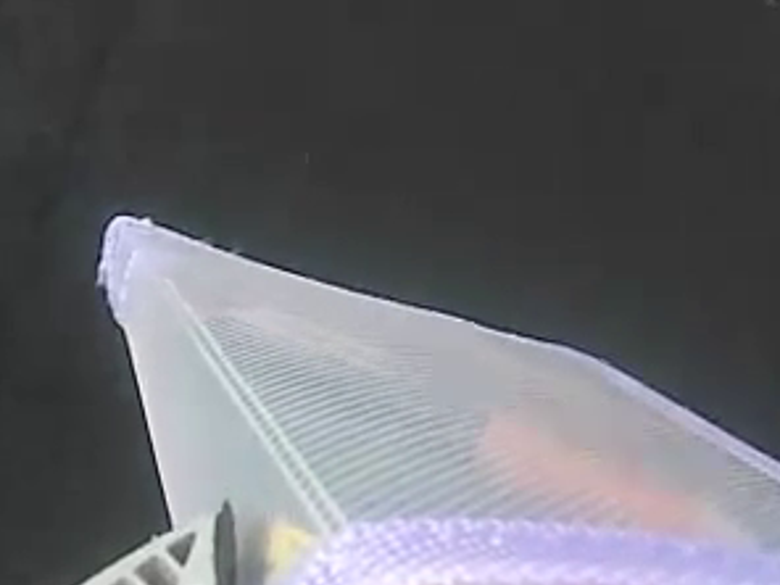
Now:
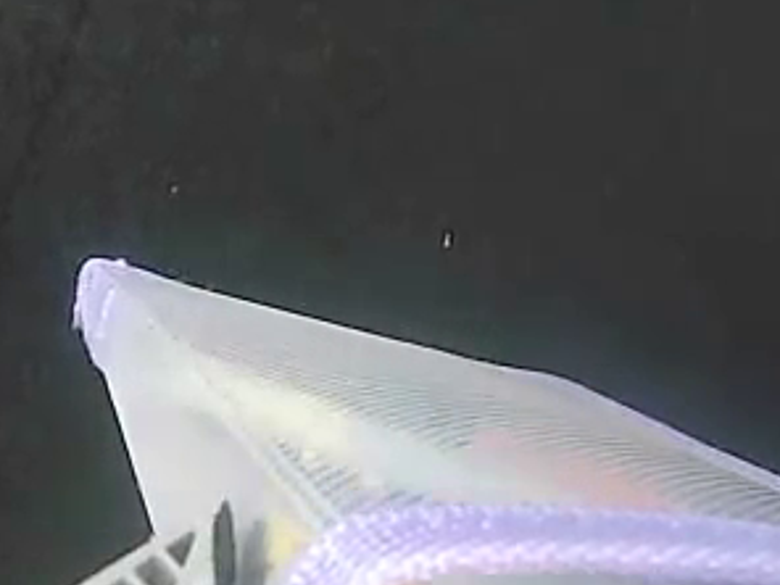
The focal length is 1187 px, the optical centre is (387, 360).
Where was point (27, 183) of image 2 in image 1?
[27, 280]
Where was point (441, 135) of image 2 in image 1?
[414, 234]
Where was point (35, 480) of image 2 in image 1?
[32, 561]
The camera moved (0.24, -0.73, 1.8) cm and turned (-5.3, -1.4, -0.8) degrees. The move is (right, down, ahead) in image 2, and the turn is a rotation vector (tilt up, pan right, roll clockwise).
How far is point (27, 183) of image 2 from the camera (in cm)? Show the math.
Same point in image 1: (27, 280)
Lens distortion: small
Corrected for the turn = (27, 280) rotated by (5.3, 1.4, 0.8) degrees = (57, 165)
Disparity in x = 57 - 27 = 30 px
Pixels from centre = 57 - 387 = -330 px
Depth = (focal length × move right - pixels from centre × move ahead) / disparity = (1187 × 0.24 - (-330) × 1.8) / 30 = (284.88 - (-594)) / 30 = 878.88 / 30 = 29.3 cm
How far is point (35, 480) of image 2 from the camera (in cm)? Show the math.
Same point in image 1: (32, 561)
Lens distortion: small
Corrected for the turn = (32, 561) rotated by (5.3, 1.4, 0.8) degrees = (65, 444)
Disparity in y = 444 - 480 = -36 px
Pixels from centre = 444 - 360 = 84 px
Depth = (focal length × move down - pixels from centre × move ahead) / disparity = (1187 × (-0.73) - 84 × 1.8) / (-36) = (-866.51 - 151.2) / (-36) = -1017.71 / (-36) = 28.3 cm
